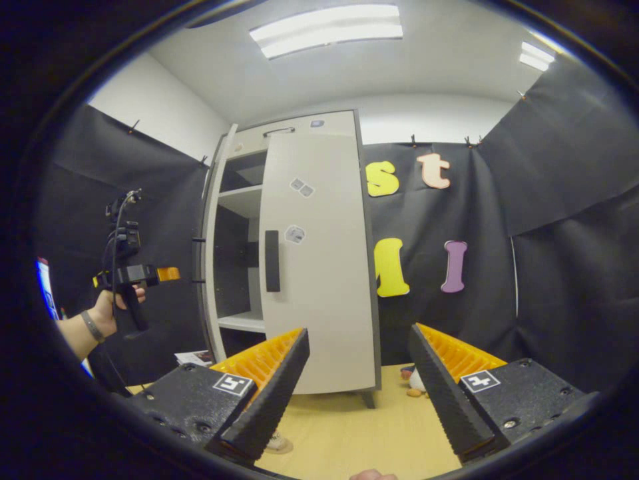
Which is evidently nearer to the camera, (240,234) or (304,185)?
(304,185)

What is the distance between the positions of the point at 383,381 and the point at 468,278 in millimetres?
708

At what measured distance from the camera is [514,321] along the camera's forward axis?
722mm

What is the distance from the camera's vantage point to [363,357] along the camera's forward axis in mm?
433

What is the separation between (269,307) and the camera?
1.562ft

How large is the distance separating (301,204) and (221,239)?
0.367 m

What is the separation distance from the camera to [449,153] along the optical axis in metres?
1.046

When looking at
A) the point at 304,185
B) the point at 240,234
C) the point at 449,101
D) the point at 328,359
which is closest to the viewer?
the point at 328,359

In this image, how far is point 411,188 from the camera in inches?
41.84

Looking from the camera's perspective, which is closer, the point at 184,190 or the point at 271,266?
the point at 271,266

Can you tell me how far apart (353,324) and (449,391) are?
0.426 m

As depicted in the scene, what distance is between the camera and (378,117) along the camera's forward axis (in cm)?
140.1

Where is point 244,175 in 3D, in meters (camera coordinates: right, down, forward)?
(-0.318, -0.302, 0.814)

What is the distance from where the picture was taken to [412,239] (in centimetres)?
98.6

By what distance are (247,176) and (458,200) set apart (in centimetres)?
106.2

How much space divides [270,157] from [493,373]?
25.55 inches

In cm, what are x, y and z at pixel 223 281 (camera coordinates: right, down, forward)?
(-34.5, 16.0, 69.8)

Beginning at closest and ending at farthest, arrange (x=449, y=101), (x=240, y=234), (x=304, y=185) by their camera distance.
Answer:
(x=304, y=185), (x=240, y=234), (x=449, y=101)

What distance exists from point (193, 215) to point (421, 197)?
4.196 ft

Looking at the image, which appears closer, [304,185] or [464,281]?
[304,185]

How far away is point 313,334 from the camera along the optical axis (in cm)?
45.6

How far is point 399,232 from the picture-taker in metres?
1.012

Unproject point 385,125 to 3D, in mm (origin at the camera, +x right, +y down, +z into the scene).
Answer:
(461, -992, 1340)
